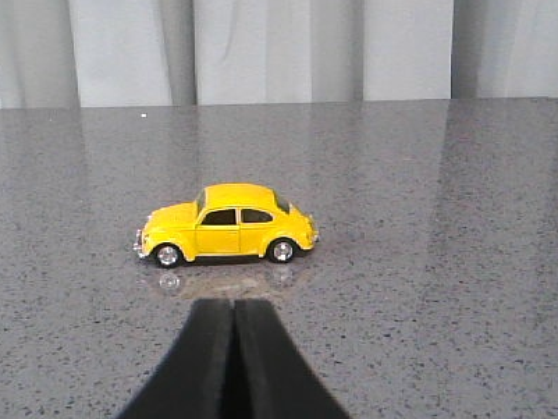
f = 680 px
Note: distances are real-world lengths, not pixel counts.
Give me the direct distance from the spot at pixel <295, 46> to the spot at pixel <117, 379>. Roughly is fine.
~19 inches
Give me the direct distance from the spot at pixel <220, 286> to the spot at pixel <516, 279>. Roughly is fine.
~7 inches
Give me the direct distance from the spot at pixel <301, 209> to the spot at pixel <64, 192>. Roughly is fine.
~7 inches
I'm trying to figure out if the spot at pixel <64, 192> or the spot at pixel <295, 46> is closer to the camera. Which?
The spot at pixel <64, 192>.
farther from camera: the spot at pixel <117, 379> than the spot at pixel <516, 279>? Answer yes or no.
No.
does the spot at pixel <68, 242> exceed 10 inches in distance from the camera
Answer yes or no.
Yes.
Let me know how far beyond the spot at pixel <220, 286> the spot at pixel <301, 209> sits along the viewing direction. Roughly is fine.
About 4 inches.
